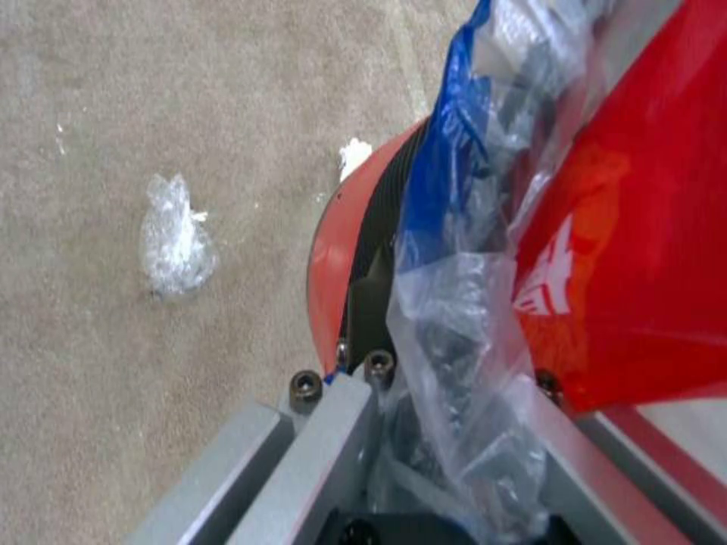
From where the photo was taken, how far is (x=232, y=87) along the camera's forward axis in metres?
0.56

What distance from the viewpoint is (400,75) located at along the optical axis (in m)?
0.74

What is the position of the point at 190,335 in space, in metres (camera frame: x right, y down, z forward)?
(-0.209, 0.058, 0.448)

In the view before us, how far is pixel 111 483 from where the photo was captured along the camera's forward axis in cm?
38.2

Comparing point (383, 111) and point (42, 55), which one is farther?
point (383, 111)

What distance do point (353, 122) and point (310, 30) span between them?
0.476 ft

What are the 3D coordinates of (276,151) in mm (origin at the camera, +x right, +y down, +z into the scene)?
(-133, -140, 573)

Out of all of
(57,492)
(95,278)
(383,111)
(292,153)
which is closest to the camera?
(57,492)

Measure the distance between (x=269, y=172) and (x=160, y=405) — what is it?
28.1 centimetres

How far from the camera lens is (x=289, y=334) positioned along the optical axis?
506 millimetres

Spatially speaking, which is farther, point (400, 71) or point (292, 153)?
point (400, 71)

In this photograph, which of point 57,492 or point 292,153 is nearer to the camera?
point 57,492

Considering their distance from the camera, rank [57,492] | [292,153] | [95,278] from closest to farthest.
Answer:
[57,492]
[95,278]
[292,153]

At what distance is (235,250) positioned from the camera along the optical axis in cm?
50.0

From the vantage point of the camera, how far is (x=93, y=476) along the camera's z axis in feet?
1.24

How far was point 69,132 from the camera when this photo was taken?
444mm

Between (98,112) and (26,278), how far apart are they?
6.87 inches

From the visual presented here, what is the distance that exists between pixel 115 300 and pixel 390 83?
1.793ft

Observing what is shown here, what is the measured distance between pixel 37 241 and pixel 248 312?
0.23 m

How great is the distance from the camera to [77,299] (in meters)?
0.41

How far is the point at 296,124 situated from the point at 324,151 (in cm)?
5.5

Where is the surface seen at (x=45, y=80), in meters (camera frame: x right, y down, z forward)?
(-0.386, -0.175, 0.446)

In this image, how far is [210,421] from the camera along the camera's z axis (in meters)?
0.44
